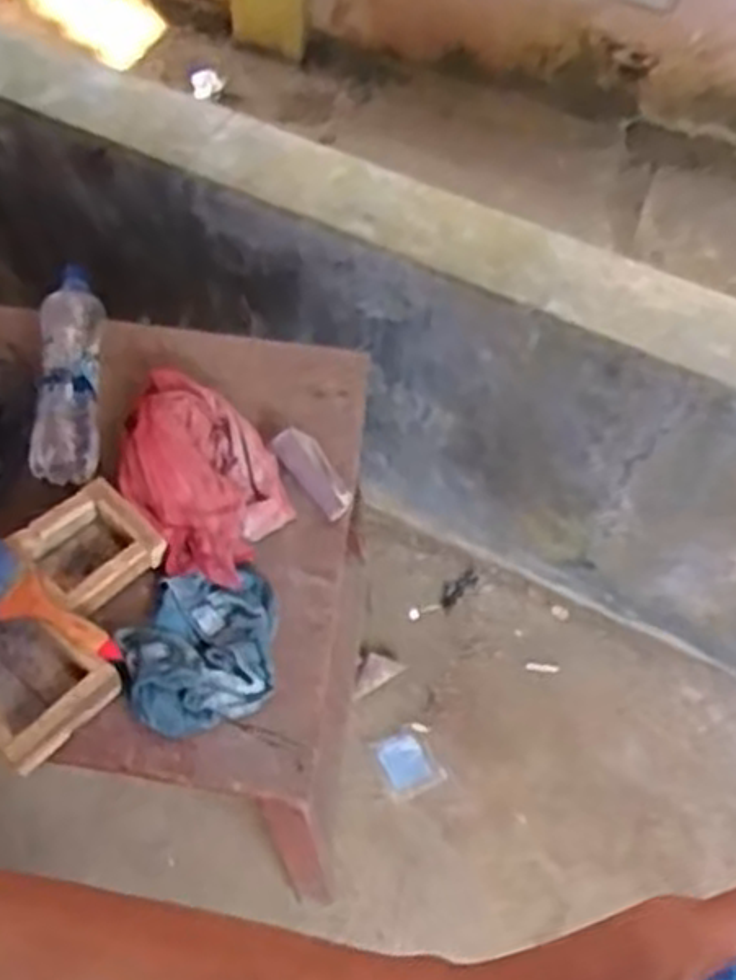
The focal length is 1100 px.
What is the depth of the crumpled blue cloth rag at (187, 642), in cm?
100.3
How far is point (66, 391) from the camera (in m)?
1.10
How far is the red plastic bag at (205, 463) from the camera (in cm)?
107.5
